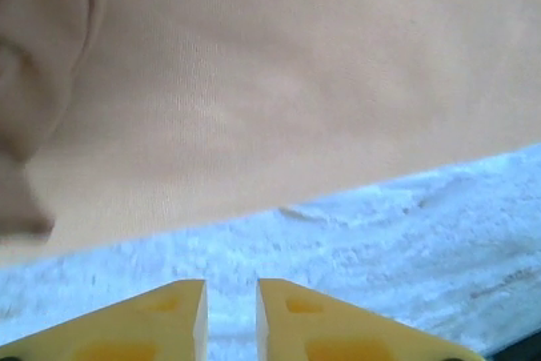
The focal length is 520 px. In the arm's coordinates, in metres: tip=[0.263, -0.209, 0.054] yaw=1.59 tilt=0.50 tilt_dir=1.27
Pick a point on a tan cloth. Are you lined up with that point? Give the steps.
Tan cloth: pixel (204, 4)
Spot straight below the gripper: (148, 170)
Offset right in the image ≈ 0.015 m
Offset up in the image ≈ 0.040 m
Image right, in the arm's axes = (cos(yaw), sin(yaw)) = (cos(1.59), sin(1.59)) = (-0.019, 1.000)
Image up, in the arm's axes = (-sin(yaw), cos(yaw)) = (-1.000, -0.019)
Move = offset right * image right + offset up * image up = 0.015 * (-0.019, 1.000) + 0.040 * (-1.000, -0.019) = (-0.040, 0.014) m
Goal = tip + move = (0.263, -0.209) + (-0.040, 0.014) = (0.223, -0.195) m
Distance to move = sqrt((-0.040)^2 + 0.014^2) = 0.042 m
Lined up (within 0.02 m)? 0.042 >= 0.02, so no
